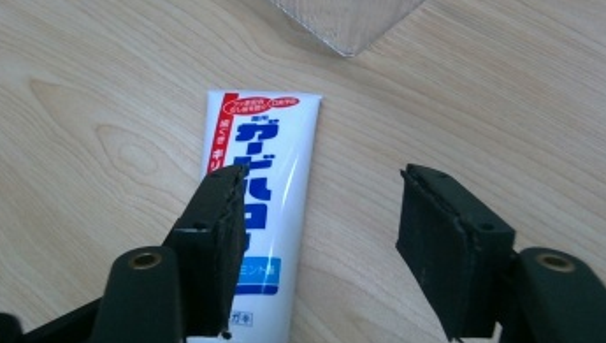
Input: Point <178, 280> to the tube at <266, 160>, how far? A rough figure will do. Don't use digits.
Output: Twelve centimetres
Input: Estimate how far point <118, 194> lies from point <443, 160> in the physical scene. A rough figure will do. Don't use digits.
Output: Seventeen centimetres
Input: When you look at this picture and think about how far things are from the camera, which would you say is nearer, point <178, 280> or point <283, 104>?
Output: Point <178, 280>
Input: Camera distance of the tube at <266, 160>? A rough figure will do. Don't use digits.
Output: Eighteen centimetres
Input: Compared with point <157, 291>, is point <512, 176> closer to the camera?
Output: Nope
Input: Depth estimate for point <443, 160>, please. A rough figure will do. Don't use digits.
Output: Twenty centimetres
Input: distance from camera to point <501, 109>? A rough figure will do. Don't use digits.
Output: Twenty-one centimetres
